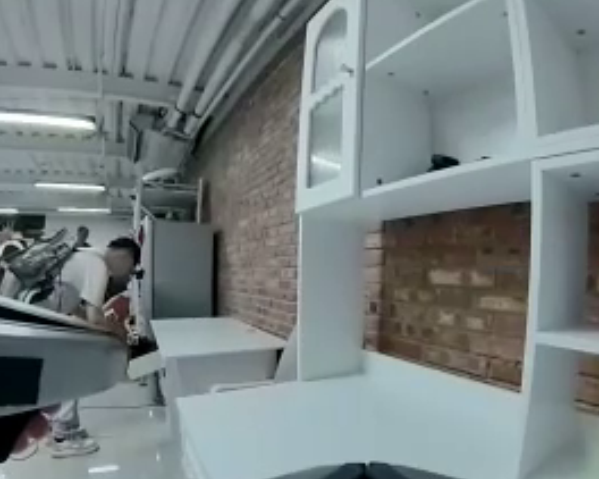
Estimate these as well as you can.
Which is at a greater distance from the camera, the point at (207, 362) or the point at (137, 400)?
It would be the point at (137, 400).

Depth to the point at (416, 337), please.
0.98 m or so.

Camera distance of the point at (135, 144)?
It's about 4.26 m away.

How far into the scene is the point at (280, 282), counting from the camera?
The camera is 1.90 m from the point at (280, 282).

Estimate the camera's range to the point at (141, 89).
3.23 m or so.

Compute the depth of the point at (341, 169) in camera coordinates.
Its depth is about 0.85 m.

